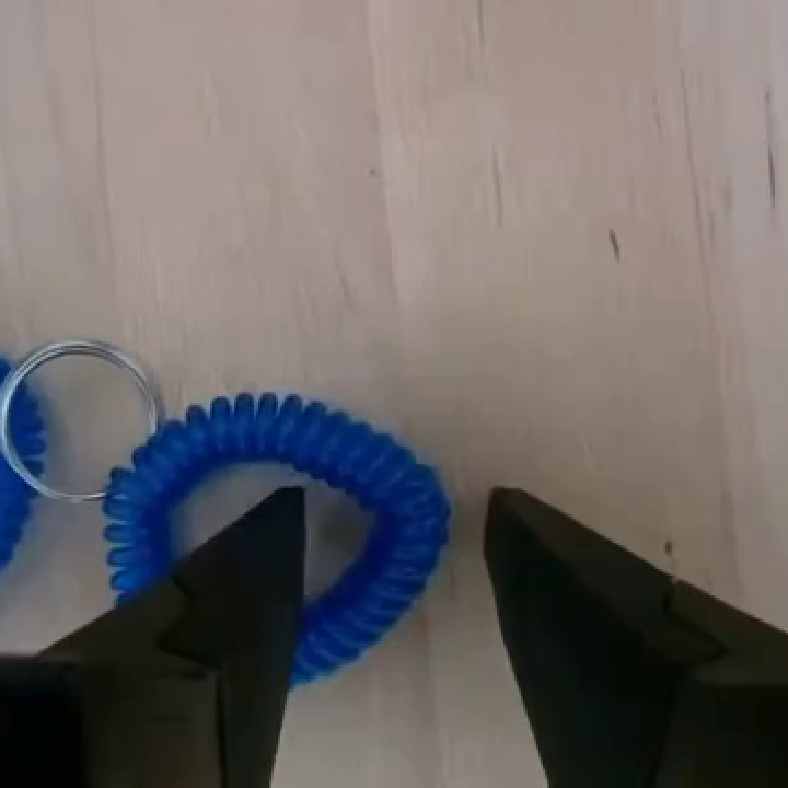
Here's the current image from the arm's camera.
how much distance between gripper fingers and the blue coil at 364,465 Roughly 21 millimetres.
